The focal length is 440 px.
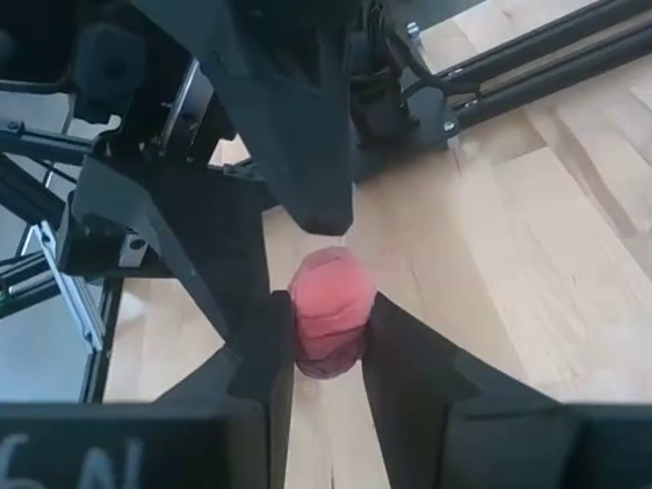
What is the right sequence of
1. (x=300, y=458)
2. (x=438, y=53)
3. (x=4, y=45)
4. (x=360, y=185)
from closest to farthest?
(x=4, y=45) → (x=300, y=458) → (x=360, y=185) → (x=438, y=53)

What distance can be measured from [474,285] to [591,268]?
0.077m

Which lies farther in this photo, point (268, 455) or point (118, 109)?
point (118, 109)

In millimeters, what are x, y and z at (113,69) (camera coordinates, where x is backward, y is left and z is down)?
(-137, 69, -57)

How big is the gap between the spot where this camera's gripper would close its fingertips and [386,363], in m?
0.028

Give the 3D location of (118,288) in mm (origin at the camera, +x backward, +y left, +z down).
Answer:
(-506, 247, 53)

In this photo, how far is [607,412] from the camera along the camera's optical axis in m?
0.037

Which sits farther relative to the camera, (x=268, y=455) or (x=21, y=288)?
(x=21, y=288)

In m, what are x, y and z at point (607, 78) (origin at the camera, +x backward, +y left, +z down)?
(-0.405, -0.247, -0.146)

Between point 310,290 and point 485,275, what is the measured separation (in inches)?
10.89

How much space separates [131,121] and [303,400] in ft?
0.853

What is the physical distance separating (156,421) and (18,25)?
0.466 feet

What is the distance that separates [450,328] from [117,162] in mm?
265

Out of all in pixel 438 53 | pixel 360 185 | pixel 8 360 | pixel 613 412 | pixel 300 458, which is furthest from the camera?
pixel 8 360

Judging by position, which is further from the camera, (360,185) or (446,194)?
(360,185)

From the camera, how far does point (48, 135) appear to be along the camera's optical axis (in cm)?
37.7

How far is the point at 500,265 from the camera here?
34.4 cm

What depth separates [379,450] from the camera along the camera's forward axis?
300 mm

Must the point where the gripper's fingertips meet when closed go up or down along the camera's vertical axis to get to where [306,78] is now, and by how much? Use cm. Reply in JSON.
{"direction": "up", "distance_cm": 5.4}

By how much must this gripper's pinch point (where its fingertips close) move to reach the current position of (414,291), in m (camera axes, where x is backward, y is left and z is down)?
(-0.249, -0.068, 0.019)

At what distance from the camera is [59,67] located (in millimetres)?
133

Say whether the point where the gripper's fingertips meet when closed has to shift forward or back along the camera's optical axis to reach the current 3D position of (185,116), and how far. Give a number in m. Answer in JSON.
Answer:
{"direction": "forward", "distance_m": 0.039}

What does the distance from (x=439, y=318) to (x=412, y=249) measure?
0.225 ft

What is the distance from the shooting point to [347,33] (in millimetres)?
112

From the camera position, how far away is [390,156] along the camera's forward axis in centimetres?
43.3

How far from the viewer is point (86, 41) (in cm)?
13.0

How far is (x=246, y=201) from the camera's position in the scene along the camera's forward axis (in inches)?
5.37
